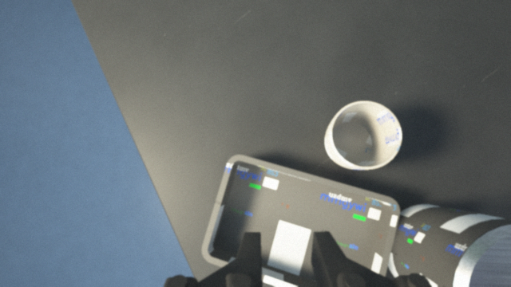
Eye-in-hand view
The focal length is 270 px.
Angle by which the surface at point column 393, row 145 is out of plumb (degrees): 1
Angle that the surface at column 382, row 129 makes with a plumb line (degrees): 4
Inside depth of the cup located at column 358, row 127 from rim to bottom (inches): 2.0
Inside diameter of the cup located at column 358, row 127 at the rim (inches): 1.9
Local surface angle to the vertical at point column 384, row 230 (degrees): 1
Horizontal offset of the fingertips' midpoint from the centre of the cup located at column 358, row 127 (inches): 3.2
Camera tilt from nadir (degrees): 10
